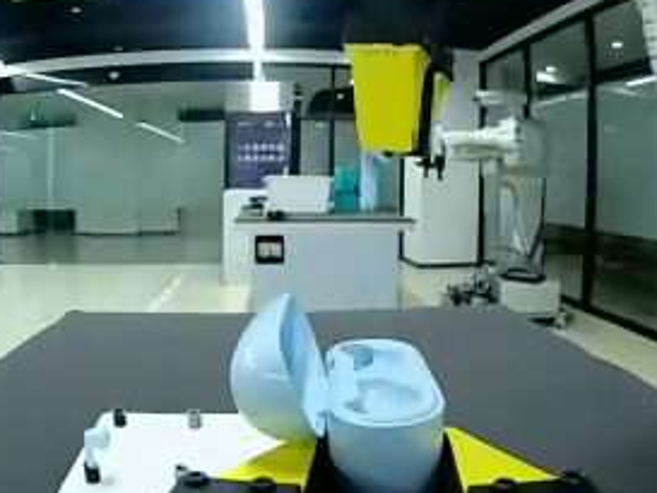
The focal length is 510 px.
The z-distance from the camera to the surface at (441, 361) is 51.1 cm.
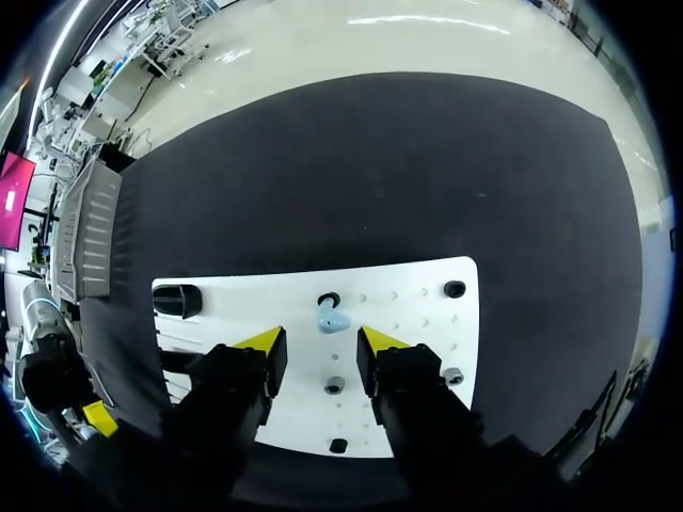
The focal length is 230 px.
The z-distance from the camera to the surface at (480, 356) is 11.8 cm.
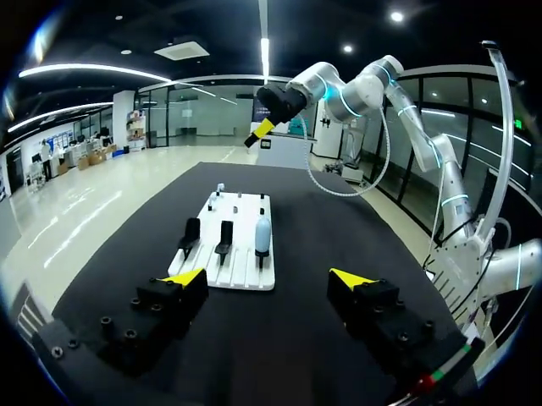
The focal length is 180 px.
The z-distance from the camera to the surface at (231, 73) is 351.6 cm.
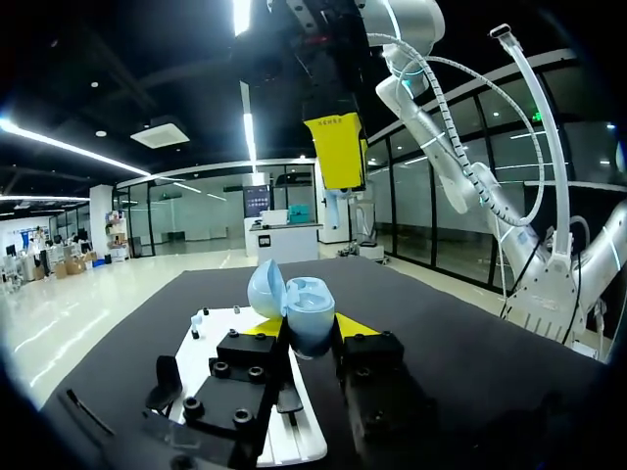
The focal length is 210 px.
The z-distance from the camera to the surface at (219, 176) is 432.5 cm.
